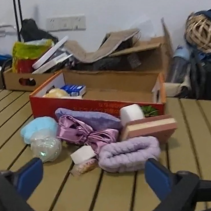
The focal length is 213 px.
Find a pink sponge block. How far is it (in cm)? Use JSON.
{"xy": [150, 129], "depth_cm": 35.8}
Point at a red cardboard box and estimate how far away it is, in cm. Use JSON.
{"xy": [93, 105], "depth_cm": 46.7}
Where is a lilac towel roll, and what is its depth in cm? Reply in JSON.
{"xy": [129, 152], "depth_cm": 33.7}
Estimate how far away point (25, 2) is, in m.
1.164
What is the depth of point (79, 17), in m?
1.140
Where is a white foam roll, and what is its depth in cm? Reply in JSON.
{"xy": [130, 113], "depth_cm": 40.2}
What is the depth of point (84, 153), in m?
0.381
